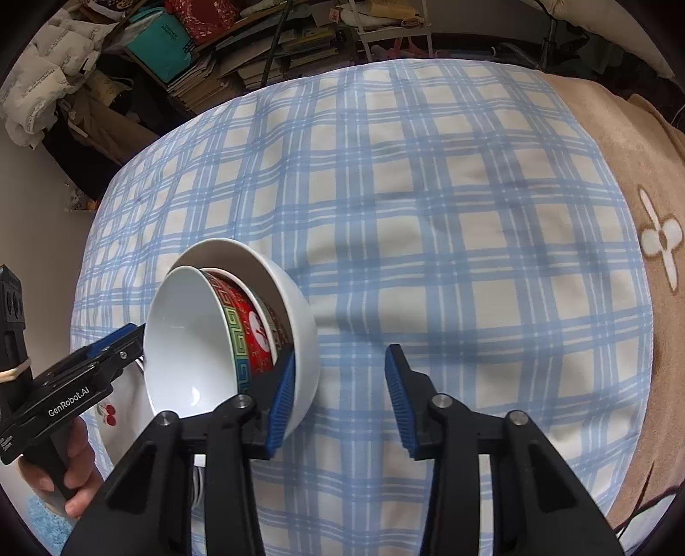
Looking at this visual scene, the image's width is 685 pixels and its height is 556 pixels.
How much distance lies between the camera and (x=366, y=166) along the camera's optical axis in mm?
188

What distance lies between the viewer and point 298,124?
0.217m

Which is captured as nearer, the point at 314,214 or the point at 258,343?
the point at 258,343

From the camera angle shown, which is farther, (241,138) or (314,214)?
(241,138)

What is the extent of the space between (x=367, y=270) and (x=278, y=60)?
93.8 cm

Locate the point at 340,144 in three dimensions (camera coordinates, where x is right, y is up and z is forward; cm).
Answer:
(-0.1, 11.6, 19.9)

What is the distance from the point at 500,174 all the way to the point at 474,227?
0.168 feet

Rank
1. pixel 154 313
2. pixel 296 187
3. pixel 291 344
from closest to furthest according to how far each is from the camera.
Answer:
pixel 291 344
pixel 154 313
pixel 296 187

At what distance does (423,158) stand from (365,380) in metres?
0.163

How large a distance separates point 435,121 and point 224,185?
0.205 metres

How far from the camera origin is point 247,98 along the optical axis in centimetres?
26.8

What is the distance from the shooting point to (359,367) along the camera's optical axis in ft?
0.520

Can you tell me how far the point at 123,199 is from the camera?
1.029 feet

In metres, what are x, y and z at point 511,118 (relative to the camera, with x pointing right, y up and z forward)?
(0.147, 0.143, 0.160)

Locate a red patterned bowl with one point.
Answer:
[252, 329]

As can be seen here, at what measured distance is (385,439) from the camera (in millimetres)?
143

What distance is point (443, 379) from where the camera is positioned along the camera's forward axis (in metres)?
0.140

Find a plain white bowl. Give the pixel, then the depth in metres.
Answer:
(188, 342), 0.156 metres

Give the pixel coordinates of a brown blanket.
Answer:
(642, 149)

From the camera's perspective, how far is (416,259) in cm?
16.1
